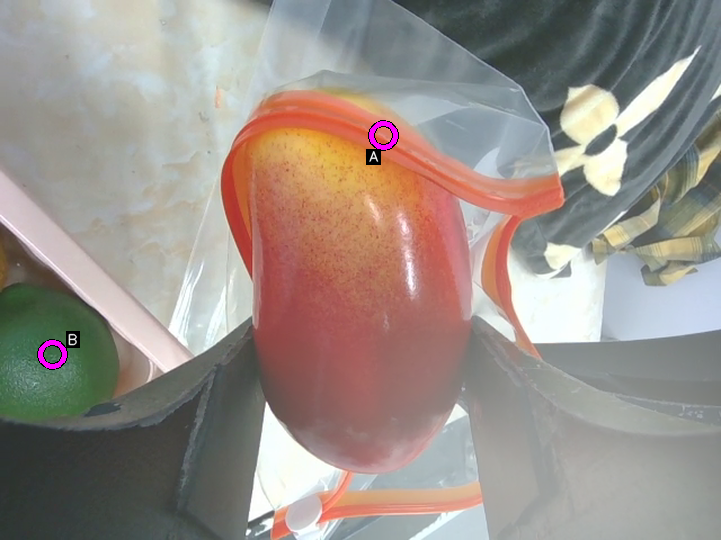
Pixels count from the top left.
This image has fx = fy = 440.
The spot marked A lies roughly 72 mm from the fingertips.
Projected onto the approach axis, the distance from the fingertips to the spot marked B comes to 28 mm.
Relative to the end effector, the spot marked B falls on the left.
